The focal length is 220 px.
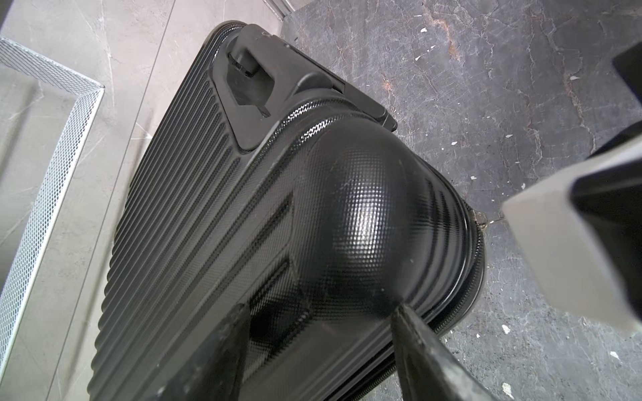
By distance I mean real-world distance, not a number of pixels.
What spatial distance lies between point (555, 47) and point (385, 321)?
0.373 meters

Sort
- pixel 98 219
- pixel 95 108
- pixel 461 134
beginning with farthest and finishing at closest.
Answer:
pixel 98 219 → pixel 95 108 → pixel 461 134

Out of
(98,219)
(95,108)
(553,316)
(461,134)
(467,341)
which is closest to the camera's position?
(553,316)

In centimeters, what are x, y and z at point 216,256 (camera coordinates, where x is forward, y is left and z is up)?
(13.0, 6.0, -3.4)

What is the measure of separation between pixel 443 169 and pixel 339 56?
0.308 m

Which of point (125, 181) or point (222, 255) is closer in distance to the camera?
point (222, 255)

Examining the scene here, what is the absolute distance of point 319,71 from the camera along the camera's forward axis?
13.0cm

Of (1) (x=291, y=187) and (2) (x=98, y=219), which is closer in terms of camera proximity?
(1) (x=291, y=187)

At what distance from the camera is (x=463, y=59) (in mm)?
319

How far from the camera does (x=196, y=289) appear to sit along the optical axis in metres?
0.140

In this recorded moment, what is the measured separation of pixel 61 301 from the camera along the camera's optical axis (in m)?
0.355

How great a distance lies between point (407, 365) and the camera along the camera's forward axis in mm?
70

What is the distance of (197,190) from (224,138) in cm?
4.5

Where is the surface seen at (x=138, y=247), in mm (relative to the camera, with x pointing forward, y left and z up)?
(238, 193, -53)

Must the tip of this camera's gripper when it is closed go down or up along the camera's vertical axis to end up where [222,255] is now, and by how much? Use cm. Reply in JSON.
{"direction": "up", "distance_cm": 1.8}

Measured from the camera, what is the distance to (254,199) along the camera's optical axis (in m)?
0.114

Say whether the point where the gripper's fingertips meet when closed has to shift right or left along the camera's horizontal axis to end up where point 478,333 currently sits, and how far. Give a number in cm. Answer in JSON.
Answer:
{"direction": "right", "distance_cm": 17.3}

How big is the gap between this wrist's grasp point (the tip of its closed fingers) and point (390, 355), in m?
0.036

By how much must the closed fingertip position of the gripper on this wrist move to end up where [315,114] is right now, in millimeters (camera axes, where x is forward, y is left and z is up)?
(10, 2, 85)

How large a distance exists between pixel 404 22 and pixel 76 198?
61.4 centimetres

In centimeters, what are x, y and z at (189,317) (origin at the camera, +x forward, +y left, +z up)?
(13.8, 8.1, -7.1)

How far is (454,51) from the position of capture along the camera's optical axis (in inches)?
12.98

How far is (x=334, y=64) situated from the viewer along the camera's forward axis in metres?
0.462

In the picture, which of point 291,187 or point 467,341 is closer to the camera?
point 291,187

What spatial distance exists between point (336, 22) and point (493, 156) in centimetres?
41.5

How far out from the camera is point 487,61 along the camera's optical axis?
302 millimetres

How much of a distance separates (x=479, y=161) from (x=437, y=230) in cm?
25.4
